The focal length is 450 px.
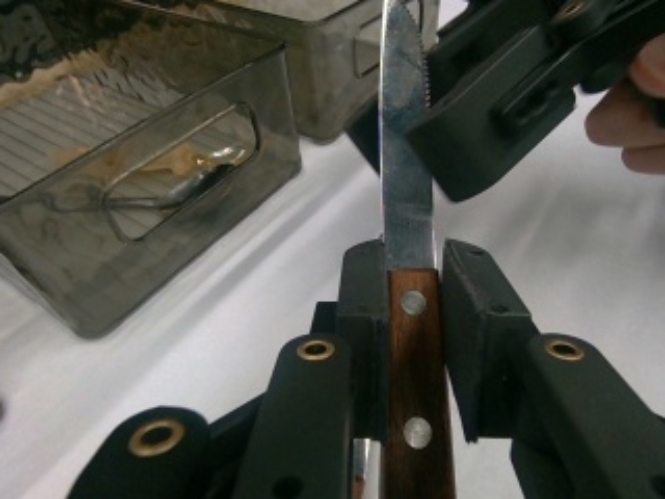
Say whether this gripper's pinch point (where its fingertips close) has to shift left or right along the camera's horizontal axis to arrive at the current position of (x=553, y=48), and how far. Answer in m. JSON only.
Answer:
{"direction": "right", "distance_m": 0.035}

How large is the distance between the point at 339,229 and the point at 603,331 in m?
0.14

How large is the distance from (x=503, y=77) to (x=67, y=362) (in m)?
0.20

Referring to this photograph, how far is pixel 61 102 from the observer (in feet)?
1.19

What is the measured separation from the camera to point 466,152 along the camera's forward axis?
0.348 feet

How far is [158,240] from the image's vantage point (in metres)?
0.21

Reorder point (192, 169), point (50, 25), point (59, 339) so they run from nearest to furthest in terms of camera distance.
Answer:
point (59, 339) → point (192, 169) → point (50, 25)

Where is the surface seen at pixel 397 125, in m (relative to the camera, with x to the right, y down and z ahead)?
(0.017, -0.032, 0.117)

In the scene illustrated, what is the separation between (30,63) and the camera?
37.0 centimetres

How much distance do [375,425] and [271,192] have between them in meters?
0.20

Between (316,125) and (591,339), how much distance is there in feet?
0.65

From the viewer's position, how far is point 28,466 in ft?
0.56

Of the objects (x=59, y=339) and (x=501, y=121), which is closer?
(x=501, y=121)

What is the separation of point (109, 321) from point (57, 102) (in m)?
0.24

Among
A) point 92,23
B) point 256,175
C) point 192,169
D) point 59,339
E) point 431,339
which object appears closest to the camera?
point 431,339

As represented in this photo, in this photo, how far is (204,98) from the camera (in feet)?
0.66

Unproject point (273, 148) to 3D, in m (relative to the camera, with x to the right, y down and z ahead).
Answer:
(-0.032, -0.055, 0.252)

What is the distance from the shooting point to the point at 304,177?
27.8 cm

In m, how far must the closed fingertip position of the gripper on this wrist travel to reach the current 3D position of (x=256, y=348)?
0.11

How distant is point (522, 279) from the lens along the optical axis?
0.21 metres

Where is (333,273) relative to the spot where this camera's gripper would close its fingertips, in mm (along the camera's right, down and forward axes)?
(-19, 4, 111)

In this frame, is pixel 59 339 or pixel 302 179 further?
pixel 302 179

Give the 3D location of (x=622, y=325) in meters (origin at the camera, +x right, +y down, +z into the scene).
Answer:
(0.128, 0.034, 0.188)

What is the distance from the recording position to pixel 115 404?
186 millimetres

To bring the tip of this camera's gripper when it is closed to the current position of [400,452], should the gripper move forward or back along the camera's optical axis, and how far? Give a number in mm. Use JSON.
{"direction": "back", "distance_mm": 31}

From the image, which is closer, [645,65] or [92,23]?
[645,65]

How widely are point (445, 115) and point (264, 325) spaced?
134mm
